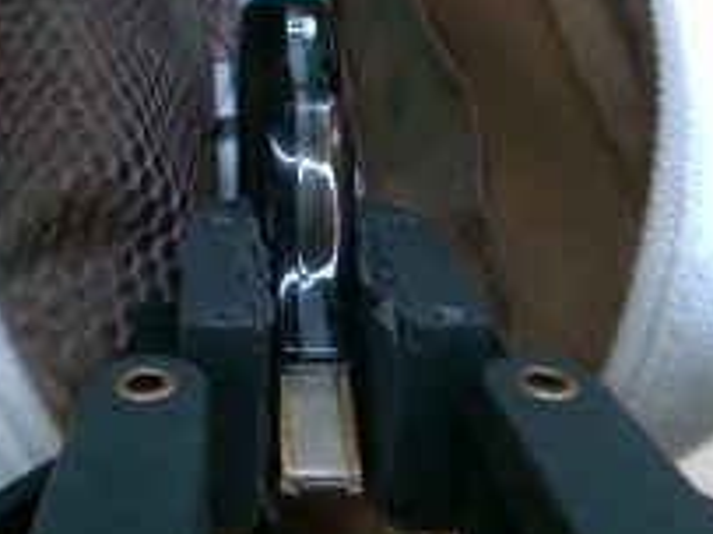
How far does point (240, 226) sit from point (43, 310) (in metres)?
0.028

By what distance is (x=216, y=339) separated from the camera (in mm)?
73

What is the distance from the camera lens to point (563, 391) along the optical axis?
7.3 centimetres

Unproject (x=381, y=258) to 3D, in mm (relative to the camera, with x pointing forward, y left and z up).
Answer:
(88, -2, 1)

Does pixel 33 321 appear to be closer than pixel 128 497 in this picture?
No

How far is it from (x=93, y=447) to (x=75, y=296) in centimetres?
3.6

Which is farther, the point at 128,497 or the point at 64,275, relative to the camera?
the point at 64,275

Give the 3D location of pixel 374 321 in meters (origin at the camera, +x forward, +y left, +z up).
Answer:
(0.083, -0.002, -0.006)

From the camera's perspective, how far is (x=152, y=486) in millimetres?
56

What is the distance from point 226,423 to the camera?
7.5cm

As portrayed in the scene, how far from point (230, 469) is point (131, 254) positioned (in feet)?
0.093

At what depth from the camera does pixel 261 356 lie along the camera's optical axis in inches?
2.92

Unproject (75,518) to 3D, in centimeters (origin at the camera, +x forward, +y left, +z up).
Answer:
(5.3, 2.0, -1.8)

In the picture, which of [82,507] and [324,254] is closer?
[82,507]

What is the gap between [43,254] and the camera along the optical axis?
0.096 meters

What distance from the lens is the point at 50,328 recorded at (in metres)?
0.091

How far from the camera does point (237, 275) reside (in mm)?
81

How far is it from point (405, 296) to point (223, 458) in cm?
2.4

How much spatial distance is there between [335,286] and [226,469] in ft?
0.088

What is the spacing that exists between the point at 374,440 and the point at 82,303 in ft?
0.124

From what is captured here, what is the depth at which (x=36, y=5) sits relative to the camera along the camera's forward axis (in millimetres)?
108
